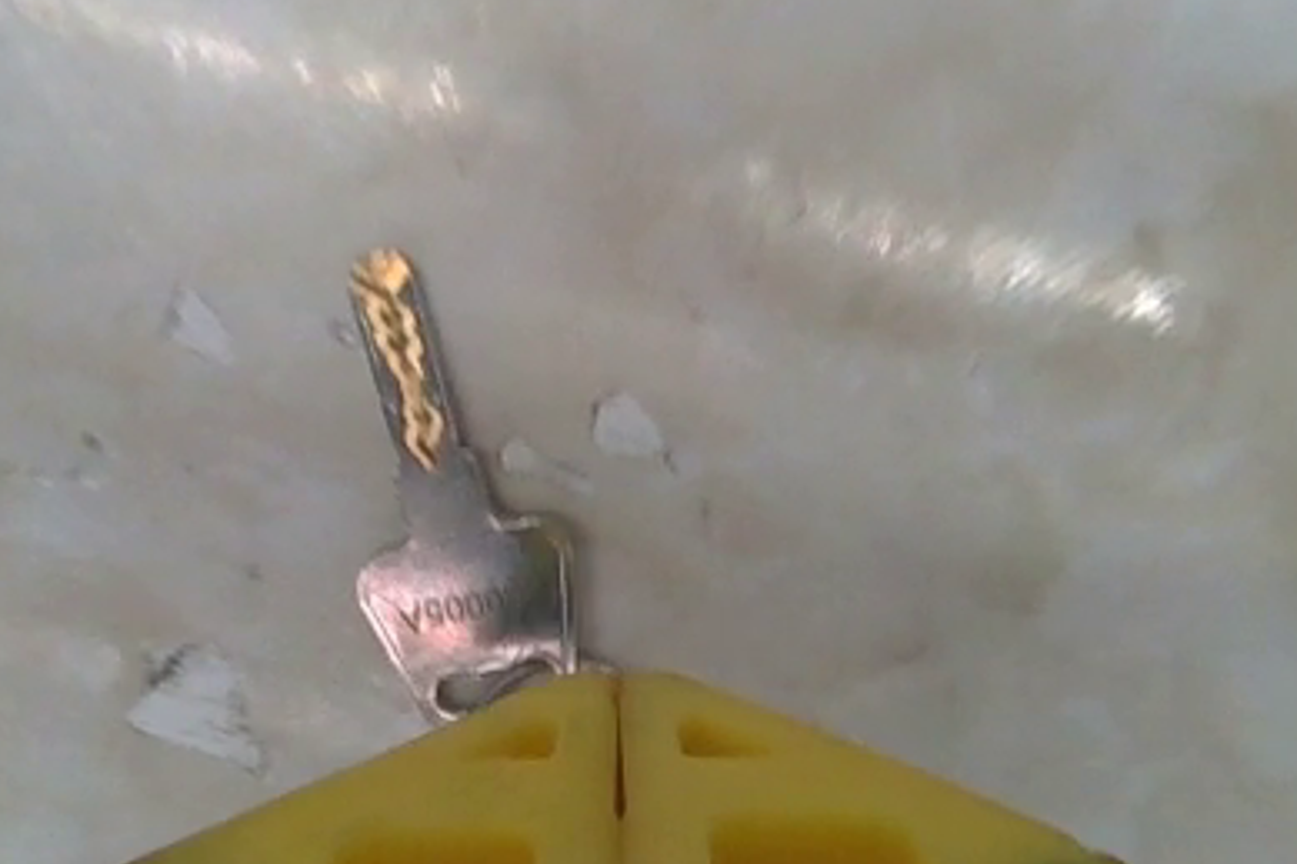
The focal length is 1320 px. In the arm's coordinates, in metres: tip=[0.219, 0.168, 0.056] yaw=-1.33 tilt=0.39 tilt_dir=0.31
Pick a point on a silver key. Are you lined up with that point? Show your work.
Silver key: at (441, 518)
Spot straight below the gripper: (618, 542)
Error right in the image ≈ -0.020 m
Error up in the image ≈ 0.003 m
Image right, in the arm's axes = (cos(yaw), sin(yaw)) = (cos(-1.33), sin(-1.33)) = (0.238, -0.971)
Image up, in the arm's axes = (-sin(yaw), cos(yaw)) = (0.971, 0.238)
Move = error right * image right + error up * image up = -0.020 * (0.238, -0.971) + 0.003 * (0.971, 0.238) = (-0.002, 0.020) m
New position = tip + move = (0.219, 0.168) + (-0.002, 0.020) = (0.217, 0.188) m
Distance to move = sqrt((-0.002)^2 + 0.020^2) = 0.02010 m
Lined up (within 0.02 m)? 0.02010 >= 0.02, so no
